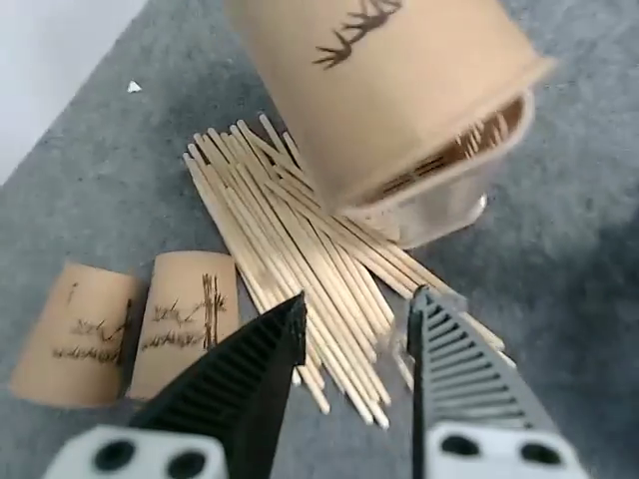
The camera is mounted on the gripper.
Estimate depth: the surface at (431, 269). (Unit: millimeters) 292mm
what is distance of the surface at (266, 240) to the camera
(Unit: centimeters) 32.3cm
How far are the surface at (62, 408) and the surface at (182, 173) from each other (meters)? 0.210m
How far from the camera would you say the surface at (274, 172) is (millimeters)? 327mm
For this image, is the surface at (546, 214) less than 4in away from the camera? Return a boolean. false
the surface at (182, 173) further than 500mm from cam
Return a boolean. false
